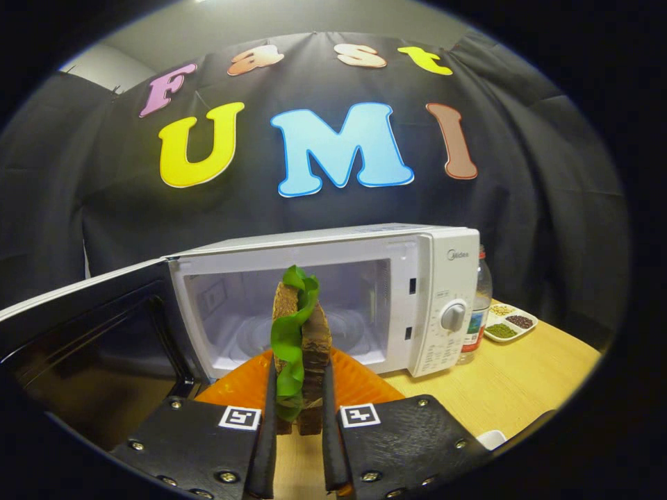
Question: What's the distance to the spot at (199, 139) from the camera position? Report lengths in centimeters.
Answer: The spot at (199, 139) sits about 50.3 cm away.

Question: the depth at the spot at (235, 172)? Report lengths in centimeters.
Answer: 52.2 cm, roughly.

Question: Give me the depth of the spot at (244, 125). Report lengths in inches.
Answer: Close to 20.2 in.

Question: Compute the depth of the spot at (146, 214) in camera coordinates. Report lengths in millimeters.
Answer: That's 510 mm.

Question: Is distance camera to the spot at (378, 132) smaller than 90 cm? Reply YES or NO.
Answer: YES.

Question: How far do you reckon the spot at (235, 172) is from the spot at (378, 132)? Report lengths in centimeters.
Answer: approx 39.2 cm

